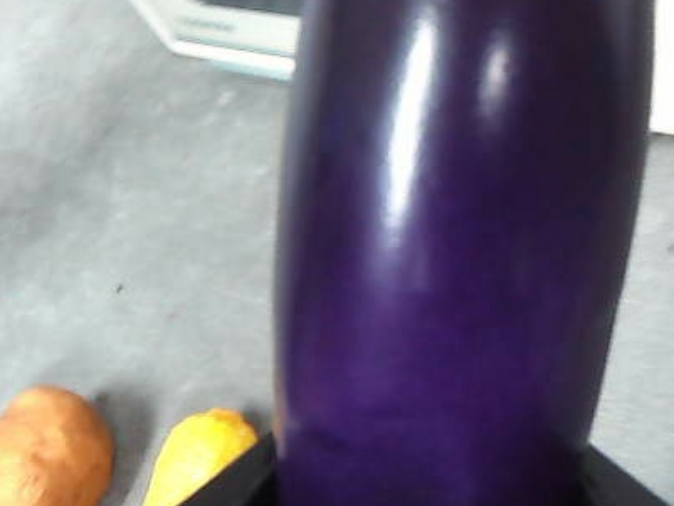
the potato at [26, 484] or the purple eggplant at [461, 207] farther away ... the potato
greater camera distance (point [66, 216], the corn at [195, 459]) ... point [66, 216]
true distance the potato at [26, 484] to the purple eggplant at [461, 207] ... 33.8 centimetres
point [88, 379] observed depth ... 43.3 centimetres
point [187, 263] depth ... 44.6 centimetres
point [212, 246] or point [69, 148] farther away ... point [69, 148]
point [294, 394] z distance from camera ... 8.9 centimetres
